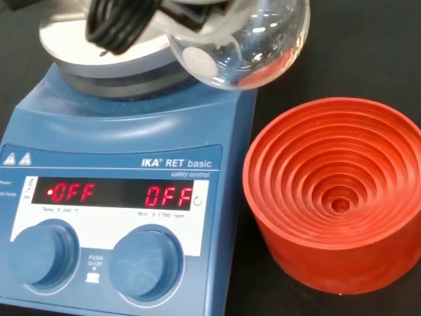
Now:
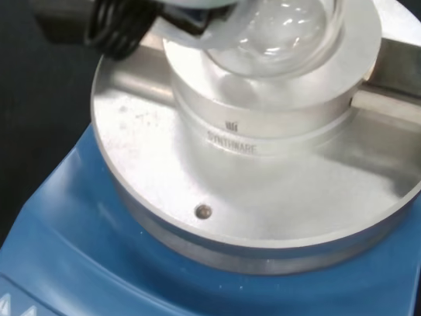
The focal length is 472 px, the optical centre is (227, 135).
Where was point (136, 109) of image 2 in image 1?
[66, 27]
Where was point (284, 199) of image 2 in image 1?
[149, 37]
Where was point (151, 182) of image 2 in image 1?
[76, 53]
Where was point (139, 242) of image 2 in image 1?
[86, 106]
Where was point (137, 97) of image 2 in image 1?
[67, 22]
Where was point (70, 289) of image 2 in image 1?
[48, 136]
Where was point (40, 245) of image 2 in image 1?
[28, 122]
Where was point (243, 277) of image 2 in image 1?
[148, 103]
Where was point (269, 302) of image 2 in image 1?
[163, 108]
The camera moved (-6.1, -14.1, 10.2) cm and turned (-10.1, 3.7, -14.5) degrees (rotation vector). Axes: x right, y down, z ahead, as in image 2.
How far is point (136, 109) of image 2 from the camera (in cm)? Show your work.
In image 1: (66, 27)
Lens distortion: small
Corrected for the turn = (66, 27) rotated by (10.1, -3.7, 14.5) degrees = (66, -114)
Parallax in y = -114 − 109 = -223 px
Pixels from centre = -114 − 135 = -249 px
Depth = (focal length × move down − pixels from centre × move ahead) / parallax = (472 × (-14.1) − (-249) × 10.2) / (-223) = (-6655.2 − (-2539.8)) / (-223) = -4115.4 / (-223) = 18.5 cm
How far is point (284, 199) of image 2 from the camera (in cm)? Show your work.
In image 1: (149, 37)
Lens distortion: small
Corrected for the turn = (149, 37) rotated by (10.1, -3.7, 14.5) degrees = (152, -77)
Parallax in y = -77 − 199 = -276 px
Pixels from centre = -77 − 135 = -212 px
Depth = (focal length × move down − pixels from centre × move ahead) / parallax = (472 × (-14.1) − (-212) × 10.2) / (-276) = (-6655.2 − (-2162.4)) / (-276) = -4492.8 / (-276) = 16.3 cm
